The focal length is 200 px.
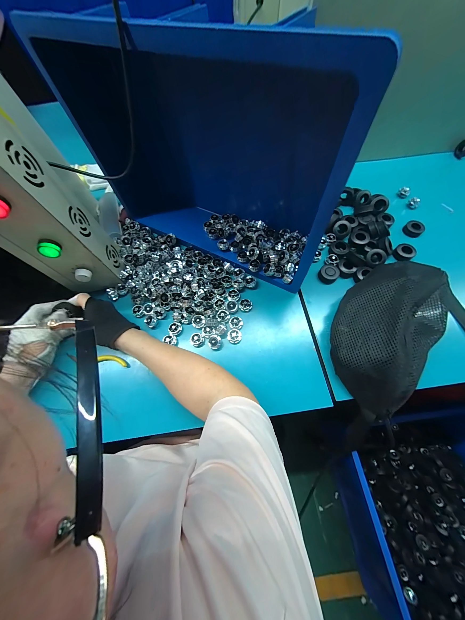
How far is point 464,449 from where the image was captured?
0.76m

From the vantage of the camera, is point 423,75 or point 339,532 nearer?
point 423,75

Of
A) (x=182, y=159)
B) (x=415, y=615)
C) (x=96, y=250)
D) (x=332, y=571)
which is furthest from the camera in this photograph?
(x=332, y=571)

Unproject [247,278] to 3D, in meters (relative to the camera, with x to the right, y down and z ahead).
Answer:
(0.031, -0.065, 0.415)

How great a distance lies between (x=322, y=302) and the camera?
399mm

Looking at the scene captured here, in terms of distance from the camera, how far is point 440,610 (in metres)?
0.54

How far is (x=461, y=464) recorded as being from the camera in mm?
744

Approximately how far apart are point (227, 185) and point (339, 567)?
1.39 meters

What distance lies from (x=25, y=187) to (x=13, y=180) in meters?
0.01

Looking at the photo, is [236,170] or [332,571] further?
[332,571]

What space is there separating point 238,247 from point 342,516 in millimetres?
1130

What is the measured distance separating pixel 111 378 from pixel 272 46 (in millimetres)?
462

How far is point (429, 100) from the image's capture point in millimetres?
438

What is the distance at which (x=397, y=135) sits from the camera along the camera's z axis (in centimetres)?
50.4

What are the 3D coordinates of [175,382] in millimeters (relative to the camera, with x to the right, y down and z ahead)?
(-84, 108, 301)

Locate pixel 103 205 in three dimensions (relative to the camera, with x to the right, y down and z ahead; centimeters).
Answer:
(-34.5, -27.9, 54.2)

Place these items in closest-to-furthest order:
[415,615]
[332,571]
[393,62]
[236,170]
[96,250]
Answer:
1. [393,62]
2. [96,250]
3. [236,170]
4. [415,615]
5. [332,571]

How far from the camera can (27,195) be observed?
25.5 centimetres

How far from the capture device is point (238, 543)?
10.1 cm

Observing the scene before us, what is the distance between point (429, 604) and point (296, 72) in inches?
46.00

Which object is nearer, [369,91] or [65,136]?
[369,91]

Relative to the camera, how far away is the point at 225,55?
6.81 inches

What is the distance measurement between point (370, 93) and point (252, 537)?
0.962 ft
